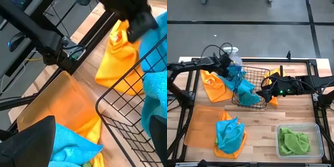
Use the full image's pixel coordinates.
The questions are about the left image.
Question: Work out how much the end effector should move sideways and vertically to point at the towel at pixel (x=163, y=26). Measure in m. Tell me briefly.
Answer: Correction is 0.157 m to the right and 0.065 m up.

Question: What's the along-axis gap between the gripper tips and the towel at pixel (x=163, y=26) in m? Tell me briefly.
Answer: Around 0.311 m to go.

